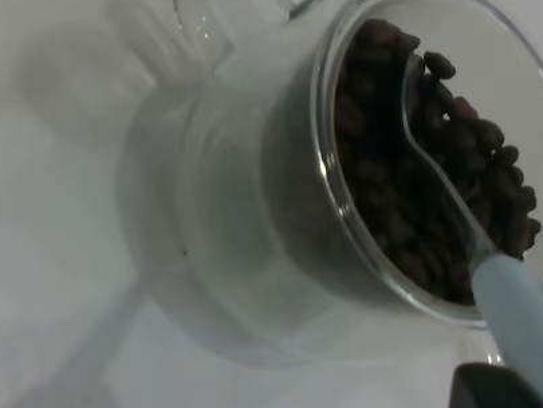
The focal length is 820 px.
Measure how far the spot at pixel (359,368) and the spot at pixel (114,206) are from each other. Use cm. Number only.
9.7
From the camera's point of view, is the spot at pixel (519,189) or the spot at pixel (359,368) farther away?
spot at pixel (359,368)
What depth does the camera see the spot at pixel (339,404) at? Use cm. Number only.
26.0
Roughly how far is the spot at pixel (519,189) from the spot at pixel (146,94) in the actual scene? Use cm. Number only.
11.0
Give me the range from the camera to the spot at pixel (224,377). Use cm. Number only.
23.9
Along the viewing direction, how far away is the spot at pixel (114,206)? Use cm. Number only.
23.3
